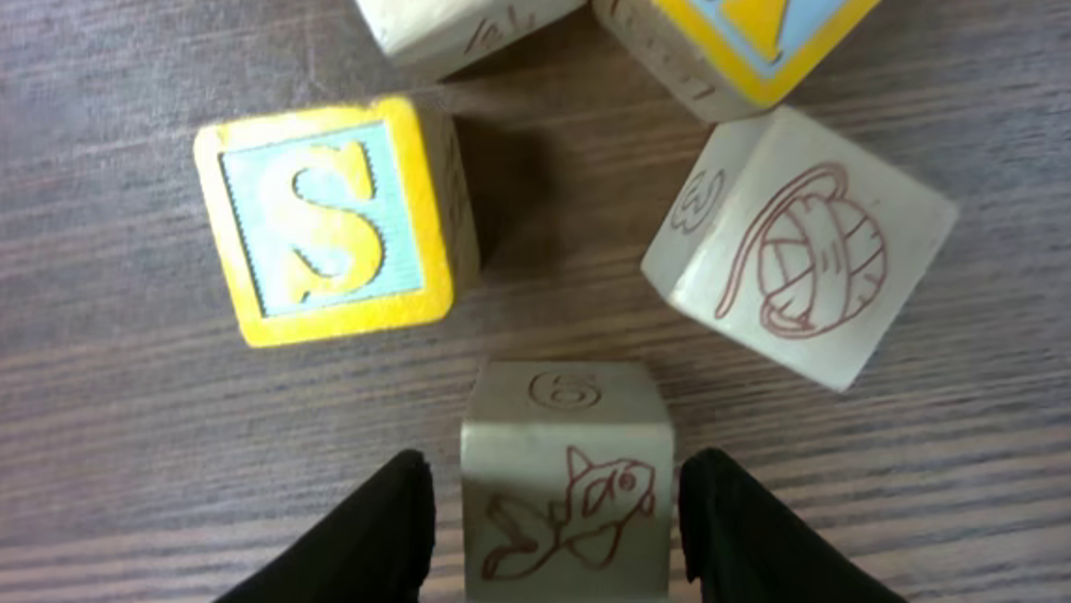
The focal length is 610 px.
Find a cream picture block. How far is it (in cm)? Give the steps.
Pixel: (800, 263)
Endpoints: (740, 341), (853, 144)
Span in the image = sqrt((853 - 740)^2 + (341 - 144)^2) = 227 px
Real span ≈ 3.0 cm
Depth = focal length * real span / span in the image = 610 * 3.0 / 227 = 8.1 cm
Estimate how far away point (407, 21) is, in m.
0.075
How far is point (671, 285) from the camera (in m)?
0.084
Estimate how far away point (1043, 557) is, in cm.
12.3
